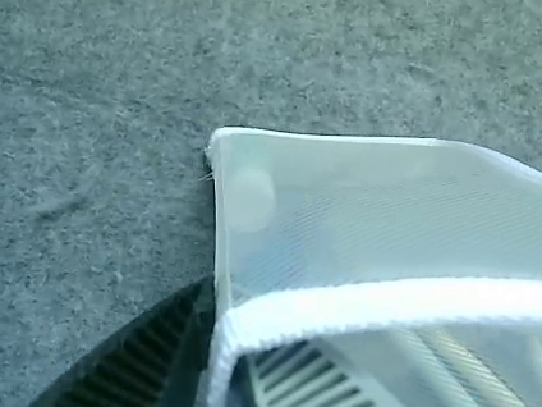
Operator: How far is it from the spot at column 501, row 190 over to the spot at column 100, row 206 (meters)? Digits only.
Robot: 0.20
Operator: Need depth of the spot at column 237, row 45 from the camera. I need it in meters. Digits only.
Robot: 0.30
Operator: If you stretched a string from the spot at column 160, row 361 straight to the spot at column 132, row 76, how long would it be (meters)? Digits only.
Robot: 0.22
Operator: Which sits in front relative to the camera, the spot at column 100, row 206 or the spot at column 160, row 361?
Robot: spot at column 160, row 361
Operator: the camera and the spot at column 501, row 190 more than 0.7 m apart?
Robot: No.
Operator: If you measured straight from the spot at column 472, row 124 to the spot at column 237, row 45 with a ruler, what would you get (meters)? Digits only.
Robot: 0.13
